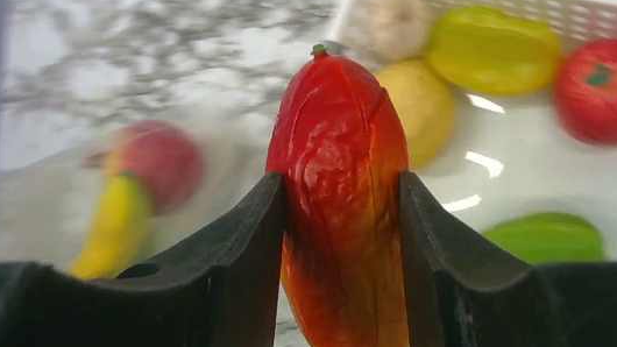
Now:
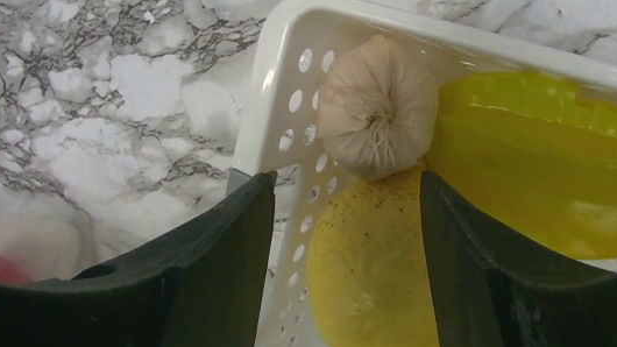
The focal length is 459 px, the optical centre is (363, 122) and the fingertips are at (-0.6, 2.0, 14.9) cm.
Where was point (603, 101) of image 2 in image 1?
[512, 17]
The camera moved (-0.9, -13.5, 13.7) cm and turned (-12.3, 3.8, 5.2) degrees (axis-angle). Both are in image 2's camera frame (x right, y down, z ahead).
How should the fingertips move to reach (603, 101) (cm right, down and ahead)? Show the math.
Same point in image 1: (512, 17)
Lens distortion: small
With the camera's turn undone = (512, 17) rotated by (12.3, -3.8, -5.2) degrees = (474, -103)
Disparity in y = -103 - 101 = -204 px
Pixels from centre = -103 - 122 = -225 px
Depth = (focal length × move down - pixels from centre × move ahead) / disparity = (459 × (-13.5) - (-225) × 13.7) / (-204) = (-6196.5 - (-3082.5)) / (-204) = -3114 / (-204) = 15.3 cm
Right of the camera = (x - centre x) × depth / focal length = (603 - 363) × 15.3 / 459 = 8.0 cm
Down from the camera = (y - centre y) × depth / focal length = (101 - 122) × 15.3 / 459 = -0.7 cm
From the fingertips = (right, down, depth) - fingertips = (8.0, -0.7, 15.3) - (-0.6, 2.0, 14.9) = (8.6, -2.7, 0.4) cm
If I closed now, would that point be between the fingertips? no
